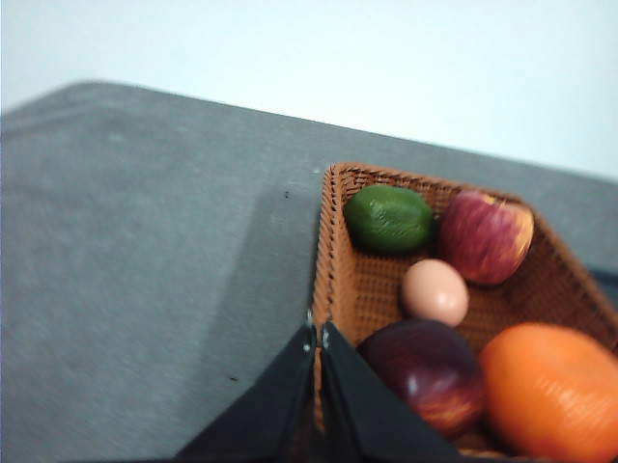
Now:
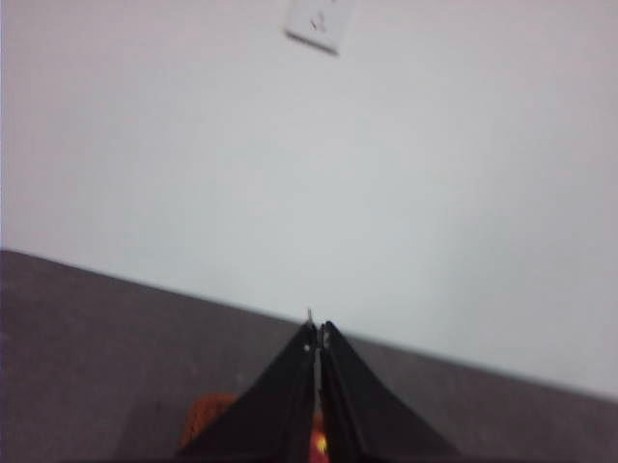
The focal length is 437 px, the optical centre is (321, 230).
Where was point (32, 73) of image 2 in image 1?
out of view
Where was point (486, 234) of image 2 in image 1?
out of view
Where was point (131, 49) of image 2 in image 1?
out of view
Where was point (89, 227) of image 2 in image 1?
[184, 48]
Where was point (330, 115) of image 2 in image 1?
out of view
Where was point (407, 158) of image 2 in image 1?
out of view
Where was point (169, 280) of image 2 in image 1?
[273, 106]
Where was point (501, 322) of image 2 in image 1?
out of view
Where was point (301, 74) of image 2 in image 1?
out of view
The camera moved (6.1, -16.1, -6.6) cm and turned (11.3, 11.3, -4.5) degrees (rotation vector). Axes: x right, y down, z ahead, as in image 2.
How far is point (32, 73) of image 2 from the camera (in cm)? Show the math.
In image 1: out of view, so can't triangulate
Depth by eye ≈ 64.8 cm
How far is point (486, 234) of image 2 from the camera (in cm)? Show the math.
In image 1: out of view, so can't triangulate
Depth by eye ≈ 84.9 cm
